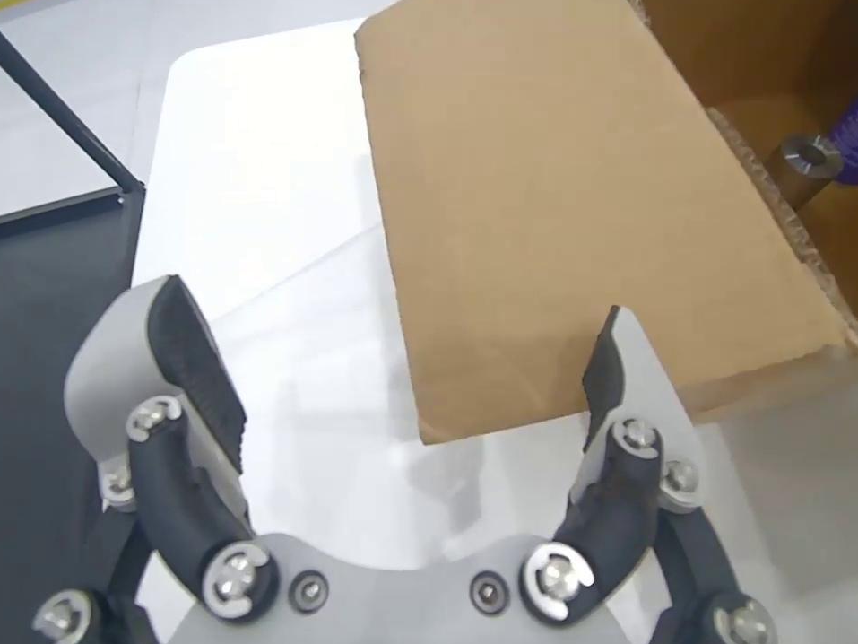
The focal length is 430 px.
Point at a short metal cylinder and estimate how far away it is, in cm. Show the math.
Pixel: (802, 163)
Endpoints: (783, 142), (822, 188)
Size in pixels = √((822 - 783)² + (188 - 142)²) = 60 px
Physical size ≈ 3.7 cm
Distance from the camera = focal length × physical size / size in pixels = 430 × 3.7 / 60 = 26.5 cm
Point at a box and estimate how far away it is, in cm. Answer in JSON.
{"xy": [575, 108], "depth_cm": 15.3}
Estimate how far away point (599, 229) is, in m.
0.136
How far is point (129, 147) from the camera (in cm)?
119.2
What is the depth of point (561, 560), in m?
0.061
